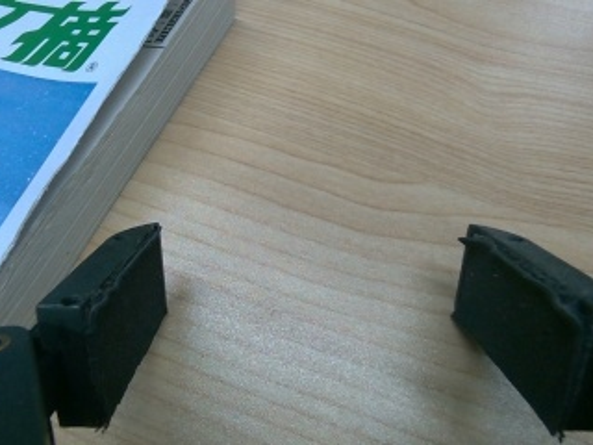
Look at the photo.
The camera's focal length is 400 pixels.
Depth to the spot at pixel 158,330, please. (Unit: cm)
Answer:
Around 9.9 cm.
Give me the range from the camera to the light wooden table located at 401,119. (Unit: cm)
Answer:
Around 13.7 cm.
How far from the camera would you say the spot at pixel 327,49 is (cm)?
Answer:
15.2 cm or so.
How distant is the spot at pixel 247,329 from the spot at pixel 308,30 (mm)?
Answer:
Estimated: 118 mm.
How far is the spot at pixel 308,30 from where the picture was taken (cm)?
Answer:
Depth: 15.8 cm.
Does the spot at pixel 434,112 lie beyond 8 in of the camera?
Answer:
No.
